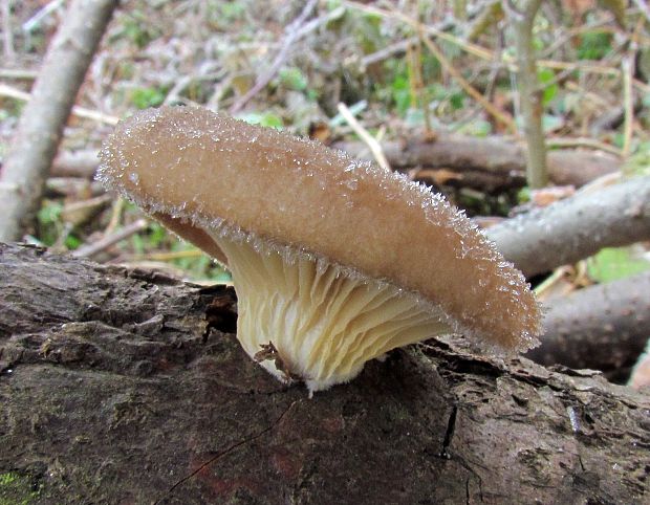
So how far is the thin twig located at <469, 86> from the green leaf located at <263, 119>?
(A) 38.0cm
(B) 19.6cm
B
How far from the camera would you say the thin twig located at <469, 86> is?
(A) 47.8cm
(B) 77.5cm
B
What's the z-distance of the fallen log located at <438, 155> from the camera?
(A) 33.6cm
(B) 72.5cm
B
